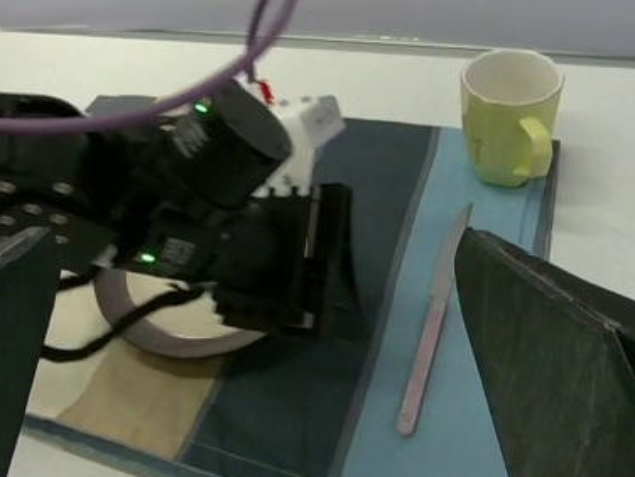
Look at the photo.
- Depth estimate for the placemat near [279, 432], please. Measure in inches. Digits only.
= 19
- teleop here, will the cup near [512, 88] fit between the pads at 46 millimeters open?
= No
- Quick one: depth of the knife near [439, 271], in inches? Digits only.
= 22
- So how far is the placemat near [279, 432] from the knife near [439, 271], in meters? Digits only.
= 0.19
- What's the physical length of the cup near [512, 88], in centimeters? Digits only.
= 12
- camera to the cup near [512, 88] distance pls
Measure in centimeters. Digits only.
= 60
